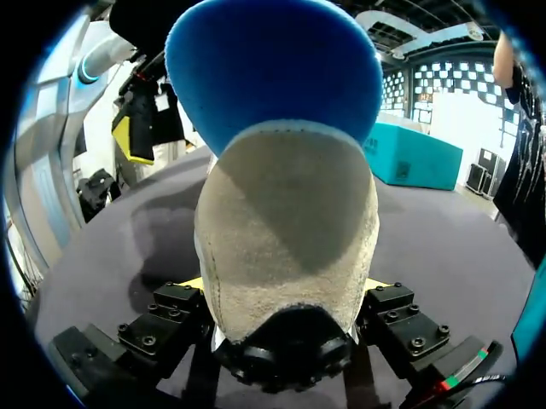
Operator: Give the depth of pixel (394, 249) relative to the camera. I need it in millimeters. No need to be exact. Tell me briefly.
Robot: Pixel (394, 249) sits about 181 mm away.
Operator: Is distance camera to pixel (386, 233) smaller than 100 mm?
Robot: Nope.
Operator: What's the front-to-back distance from pixel (404, 270) to pixel (178, 247), relative to the camera? I need it in millimeters. No need to be exact. Tell me briefly.
Robot: It's 26 mm deeper.
Operator: Need depth of pixel (210, 243) from the camera. I need it in millimeters. No need to be exact. Tell me briefly.
Robot: The depth is 57 mm.
